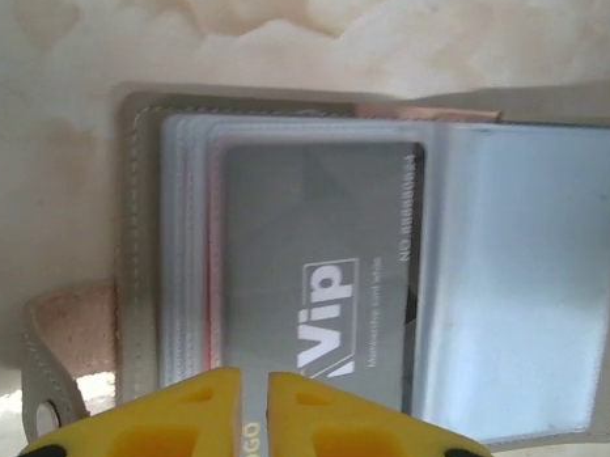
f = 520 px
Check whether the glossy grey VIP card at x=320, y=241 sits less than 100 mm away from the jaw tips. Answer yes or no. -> yes
